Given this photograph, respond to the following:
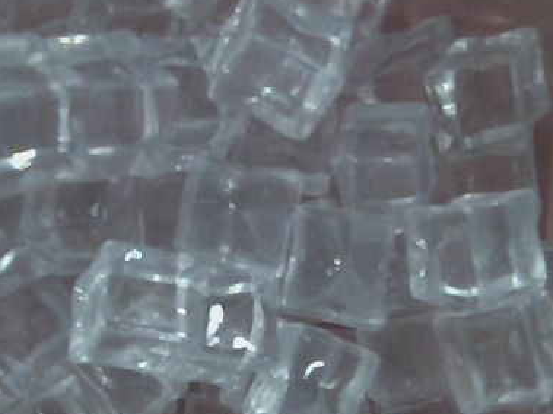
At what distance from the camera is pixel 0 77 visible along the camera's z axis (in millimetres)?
148

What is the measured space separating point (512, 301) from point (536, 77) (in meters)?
0.06

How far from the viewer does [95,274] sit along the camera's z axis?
0.16m

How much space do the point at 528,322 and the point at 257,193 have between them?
0.07 m

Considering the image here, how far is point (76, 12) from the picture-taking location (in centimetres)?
15.7

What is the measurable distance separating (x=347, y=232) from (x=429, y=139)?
31 mm

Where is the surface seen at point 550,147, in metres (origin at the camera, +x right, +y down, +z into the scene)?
(0.070, -0.015, 0.174)

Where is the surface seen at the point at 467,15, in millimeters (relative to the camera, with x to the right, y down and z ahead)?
(47, -47, 170)

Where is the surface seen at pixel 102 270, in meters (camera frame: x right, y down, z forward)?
(-0.040, 0.015, 0.157)

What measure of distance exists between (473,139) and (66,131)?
98 mm

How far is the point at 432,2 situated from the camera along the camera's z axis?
6.73 inches

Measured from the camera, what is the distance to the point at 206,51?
0.16 m

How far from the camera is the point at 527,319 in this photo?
165 mm

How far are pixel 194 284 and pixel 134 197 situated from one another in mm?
25

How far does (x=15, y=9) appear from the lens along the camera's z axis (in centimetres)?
15.4

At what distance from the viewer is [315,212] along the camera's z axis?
0.543ft

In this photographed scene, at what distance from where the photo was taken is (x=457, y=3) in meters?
0.17
